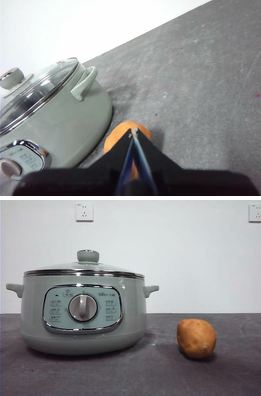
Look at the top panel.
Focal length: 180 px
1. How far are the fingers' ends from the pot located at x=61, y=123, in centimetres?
20.0
